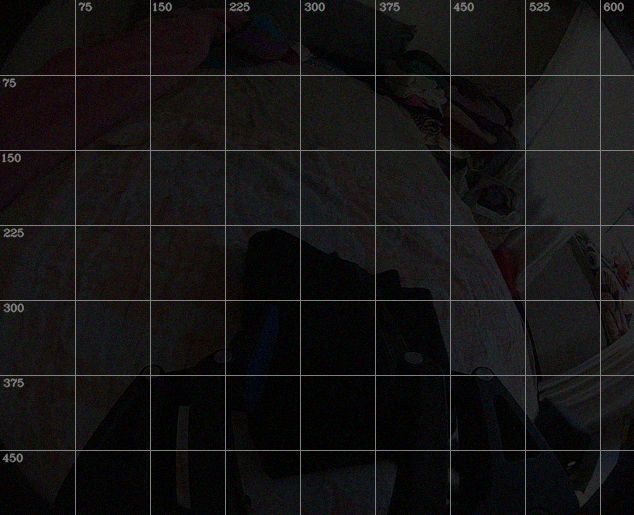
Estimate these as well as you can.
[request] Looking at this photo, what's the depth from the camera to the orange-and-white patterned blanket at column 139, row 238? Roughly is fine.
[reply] I'd estimate 24 cm.
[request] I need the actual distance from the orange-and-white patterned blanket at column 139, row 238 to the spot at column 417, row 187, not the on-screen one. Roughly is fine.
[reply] Around 61 cm, point to point.
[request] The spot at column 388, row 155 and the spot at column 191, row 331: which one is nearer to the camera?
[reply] The spot at column 191, row 331 is in front.
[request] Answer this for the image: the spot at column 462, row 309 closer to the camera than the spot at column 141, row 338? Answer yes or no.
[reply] no
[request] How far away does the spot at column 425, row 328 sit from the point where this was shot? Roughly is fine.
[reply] Looks like 28 cm.
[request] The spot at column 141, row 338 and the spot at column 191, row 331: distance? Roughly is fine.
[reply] I'd say 6 cm.
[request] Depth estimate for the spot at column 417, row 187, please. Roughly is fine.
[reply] 59 cm, roughly.
